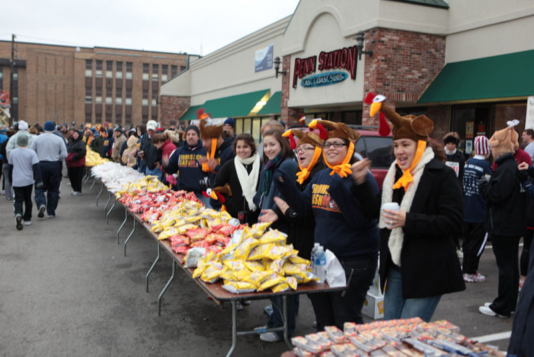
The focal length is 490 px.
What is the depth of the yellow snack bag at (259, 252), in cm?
389.1
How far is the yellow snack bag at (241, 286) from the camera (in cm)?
353.6
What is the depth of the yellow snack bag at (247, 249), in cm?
391.5
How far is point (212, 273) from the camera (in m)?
3.846
